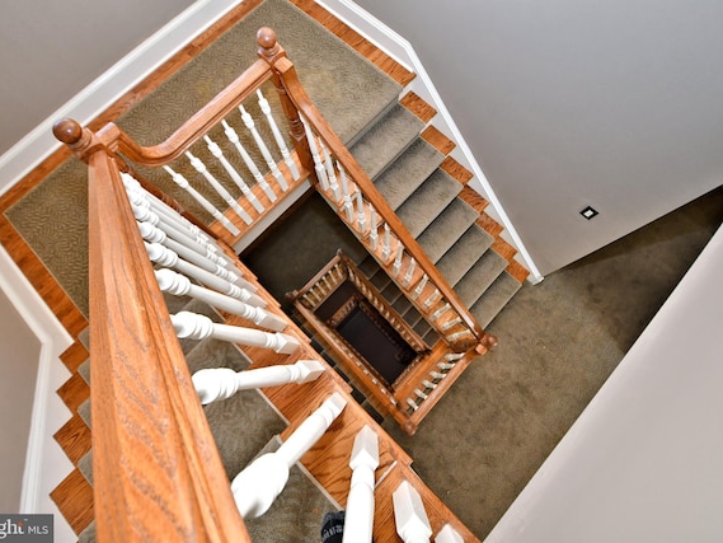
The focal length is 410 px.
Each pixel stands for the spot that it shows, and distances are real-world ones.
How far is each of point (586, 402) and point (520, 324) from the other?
2.42 ft

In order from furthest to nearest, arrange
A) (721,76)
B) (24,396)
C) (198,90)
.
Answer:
(198,90) > (24,396) > (721,76)

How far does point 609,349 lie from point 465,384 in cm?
118

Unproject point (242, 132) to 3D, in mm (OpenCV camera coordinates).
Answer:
(-656, -763, 2267)

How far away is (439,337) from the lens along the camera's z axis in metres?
3.64

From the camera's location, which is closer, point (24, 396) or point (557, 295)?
point (24, 396)

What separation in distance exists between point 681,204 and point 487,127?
1170 mm

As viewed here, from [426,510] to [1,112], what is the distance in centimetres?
279

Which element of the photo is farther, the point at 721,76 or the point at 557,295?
the point at 557,295

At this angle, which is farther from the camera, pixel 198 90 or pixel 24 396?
pixel 198 90

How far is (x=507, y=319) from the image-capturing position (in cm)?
334

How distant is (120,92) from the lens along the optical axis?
8.23 feet

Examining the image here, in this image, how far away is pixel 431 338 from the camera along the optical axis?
3.73 m

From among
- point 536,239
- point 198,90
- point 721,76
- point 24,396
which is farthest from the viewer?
point 536,239

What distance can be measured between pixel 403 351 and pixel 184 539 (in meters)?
3.65

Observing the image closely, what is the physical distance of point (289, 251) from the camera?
3.65m

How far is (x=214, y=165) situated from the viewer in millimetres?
2196

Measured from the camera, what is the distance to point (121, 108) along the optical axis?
247cm

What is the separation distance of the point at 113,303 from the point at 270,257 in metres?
2.99

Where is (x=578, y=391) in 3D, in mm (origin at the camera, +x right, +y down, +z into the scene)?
(1679, 922, 3103)

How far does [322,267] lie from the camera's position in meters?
3.63

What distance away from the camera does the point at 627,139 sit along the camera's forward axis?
2.02 meters

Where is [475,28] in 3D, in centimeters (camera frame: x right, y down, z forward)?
(62, -132, 220)
